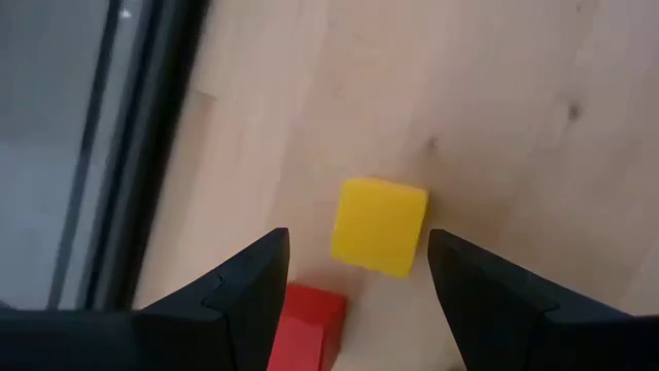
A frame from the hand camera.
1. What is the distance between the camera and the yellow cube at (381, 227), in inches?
4.4 in.
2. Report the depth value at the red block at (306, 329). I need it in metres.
0.125 m.
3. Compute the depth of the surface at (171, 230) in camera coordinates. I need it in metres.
0.174 m.
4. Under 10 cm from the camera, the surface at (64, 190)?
No.
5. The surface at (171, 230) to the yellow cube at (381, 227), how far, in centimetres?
11.9 cm.
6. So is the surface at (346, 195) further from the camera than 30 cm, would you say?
No.
